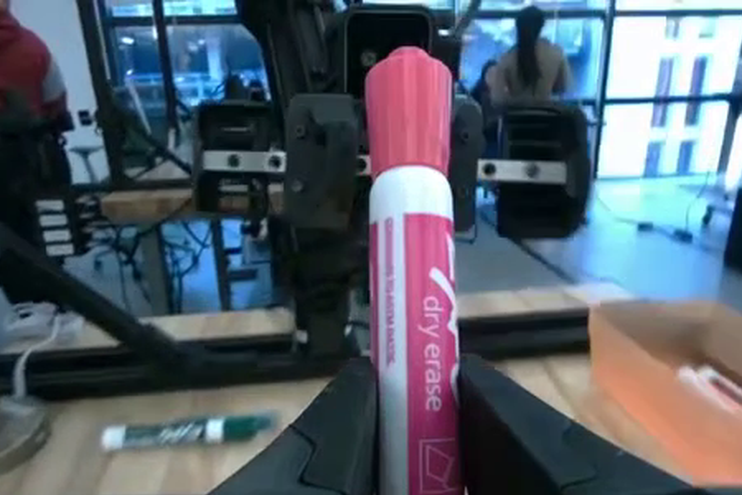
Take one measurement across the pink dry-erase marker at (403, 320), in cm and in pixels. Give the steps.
True size ~ 1.6 cm
Edges: (371, 321), (457, 319)
Apparent size = sqrt((457 - 371)**2 + (321 - 319)**2) = 86 px
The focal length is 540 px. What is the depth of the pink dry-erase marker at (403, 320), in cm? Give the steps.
Distance = focal length * true size / apparent size = 540 * 1.6 / 86 = 10.0 cm
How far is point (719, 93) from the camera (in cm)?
433.7
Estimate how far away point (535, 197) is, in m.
0.259
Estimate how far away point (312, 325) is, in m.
0.509
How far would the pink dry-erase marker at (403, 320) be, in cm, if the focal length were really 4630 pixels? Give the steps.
Distance = focal length * true size / apparent size = 4630 * 1.6 / 86 = 86.1 cm
